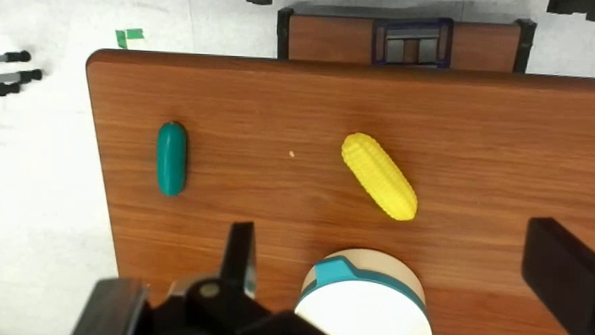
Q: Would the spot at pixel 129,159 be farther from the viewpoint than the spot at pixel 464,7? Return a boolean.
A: false
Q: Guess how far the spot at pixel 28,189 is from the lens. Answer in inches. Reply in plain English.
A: Roughly 63.1 inches from the viewpoint.
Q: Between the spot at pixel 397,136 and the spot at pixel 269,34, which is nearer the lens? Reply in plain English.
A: the spot at pixel 397,136
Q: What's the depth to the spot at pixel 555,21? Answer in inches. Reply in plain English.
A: It's about 44.4 inches away.
